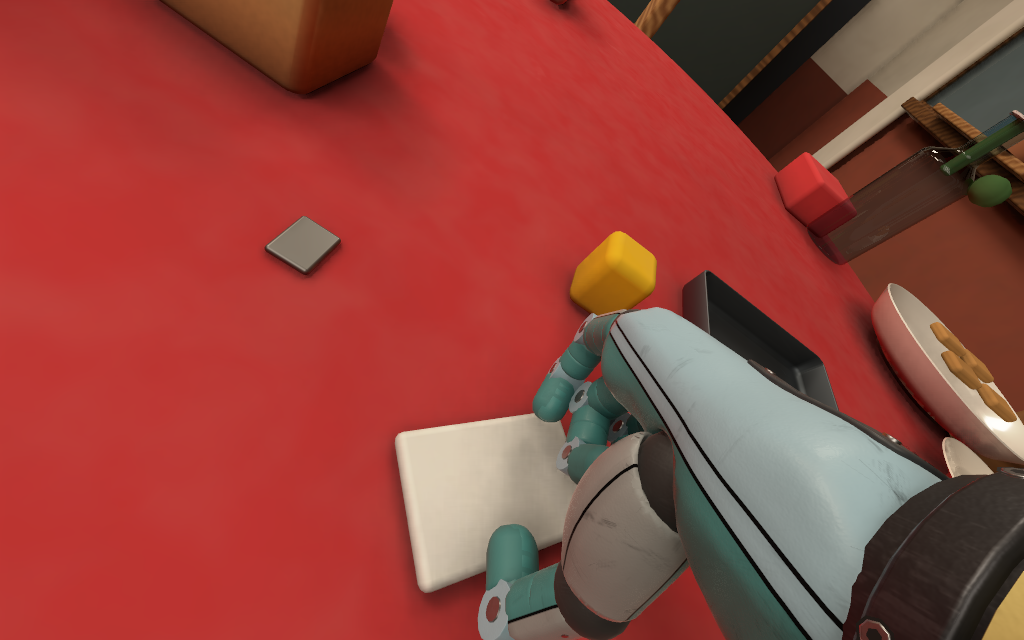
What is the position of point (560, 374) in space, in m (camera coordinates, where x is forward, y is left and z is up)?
(0.192, -0.022, -0.025)

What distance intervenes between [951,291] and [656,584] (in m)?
2.771

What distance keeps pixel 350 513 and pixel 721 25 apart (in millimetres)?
3822

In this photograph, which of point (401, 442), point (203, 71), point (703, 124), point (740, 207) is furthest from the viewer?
point (703, 124)

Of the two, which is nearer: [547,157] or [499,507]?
[499,507]

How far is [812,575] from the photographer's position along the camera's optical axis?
58mm

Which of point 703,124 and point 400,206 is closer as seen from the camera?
point 400,206

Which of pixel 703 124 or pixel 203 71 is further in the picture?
pixel 703 124

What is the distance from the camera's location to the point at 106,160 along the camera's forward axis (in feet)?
0.574

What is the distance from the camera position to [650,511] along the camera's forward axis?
8.8cm

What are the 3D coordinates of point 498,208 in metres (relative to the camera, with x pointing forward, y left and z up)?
(0.303, 0.010, 0.081)

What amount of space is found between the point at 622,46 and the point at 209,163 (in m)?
0.785

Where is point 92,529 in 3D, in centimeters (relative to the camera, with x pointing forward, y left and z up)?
(12.0, 12.1, -6.0)

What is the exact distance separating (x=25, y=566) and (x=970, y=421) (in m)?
0.783

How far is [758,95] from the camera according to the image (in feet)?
12.076

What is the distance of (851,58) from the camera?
3384 millimetres

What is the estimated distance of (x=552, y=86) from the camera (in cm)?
48.1

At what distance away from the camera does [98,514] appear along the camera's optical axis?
0.122m

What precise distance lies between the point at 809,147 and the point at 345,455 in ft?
15.041

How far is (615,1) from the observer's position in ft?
9.833

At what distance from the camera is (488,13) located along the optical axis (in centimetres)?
49.4

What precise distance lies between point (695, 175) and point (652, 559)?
60.7 centimetres

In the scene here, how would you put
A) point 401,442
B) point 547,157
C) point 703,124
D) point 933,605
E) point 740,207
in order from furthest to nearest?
point 703,124, point 740,207, point 547,157, point 401,442, point 933,605
